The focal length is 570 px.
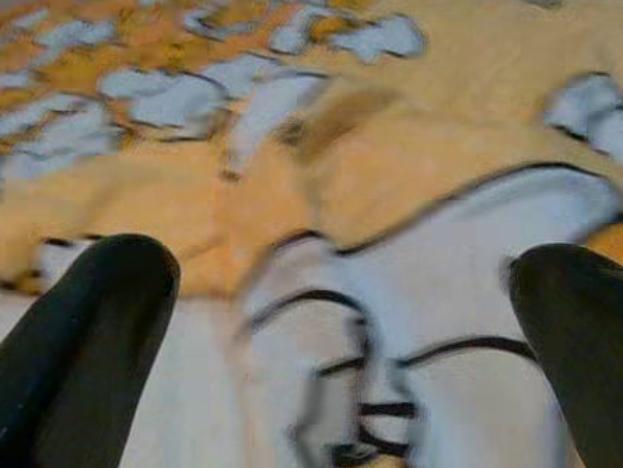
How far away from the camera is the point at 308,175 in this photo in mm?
353

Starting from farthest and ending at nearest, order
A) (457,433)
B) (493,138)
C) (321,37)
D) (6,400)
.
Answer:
(321,37), (493,138), (457,433), (6,400)

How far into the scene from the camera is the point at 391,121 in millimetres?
385

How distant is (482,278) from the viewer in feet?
0.971

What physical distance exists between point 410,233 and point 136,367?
0.246m

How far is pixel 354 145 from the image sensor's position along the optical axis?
1.217 feet

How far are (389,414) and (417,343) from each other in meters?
0.038

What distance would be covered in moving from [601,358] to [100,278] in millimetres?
71

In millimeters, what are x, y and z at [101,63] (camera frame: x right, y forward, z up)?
(-297, 799, 241)

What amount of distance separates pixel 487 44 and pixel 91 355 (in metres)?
0.596

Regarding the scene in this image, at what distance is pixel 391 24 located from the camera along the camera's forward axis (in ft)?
2.214

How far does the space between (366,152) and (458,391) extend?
0.515 feet

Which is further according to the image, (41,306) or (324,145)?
(324,145)

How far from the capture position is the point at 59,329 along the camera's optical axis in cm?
6.9

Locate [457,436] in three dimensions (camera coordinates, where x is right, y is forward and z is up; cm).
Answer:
(6.9, 27.3, -9.6)

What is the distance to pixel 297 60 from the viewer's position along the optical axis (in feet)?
2.117

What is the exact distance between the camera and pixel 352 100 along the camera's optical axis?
0.395 m

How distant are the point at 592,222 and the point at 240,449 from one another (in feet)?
0.707

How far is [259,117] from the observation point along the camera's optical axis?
398 mm

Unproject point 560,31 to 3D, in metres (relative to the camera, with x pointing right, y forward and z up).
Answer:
(0.256, 0.586, 0.208)

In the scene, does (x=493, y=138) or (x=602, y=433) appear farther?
(x=493, y=138)

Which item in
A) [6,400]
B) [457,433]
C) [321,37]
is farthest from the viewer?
[321,37]

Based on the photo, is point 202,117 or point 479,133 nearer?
point 479,133
